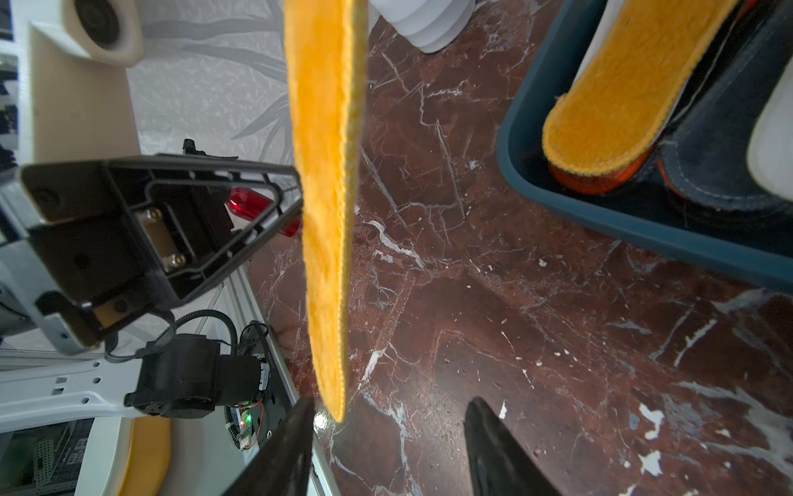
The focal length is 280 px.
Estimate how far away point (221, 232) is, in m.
0.149
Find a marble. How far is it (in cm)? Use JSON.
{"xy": [626, 354], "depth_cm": 18.0}
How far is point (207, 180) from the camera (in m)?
0.124
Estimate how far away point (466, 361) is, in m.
0.243
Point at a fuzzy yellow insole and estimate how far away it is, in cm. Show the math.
Pixel: (604, 122)
Opposite edges: (598, 52), (675, 101)
Size in the image = sqrt((675 - 598)^2 + (101 - 52)^2) = 91 px
Real size: about 5.8 cm
Depth = focal length * real size / size in the image = 280 * 5.8 / 91 = 17.8 cm
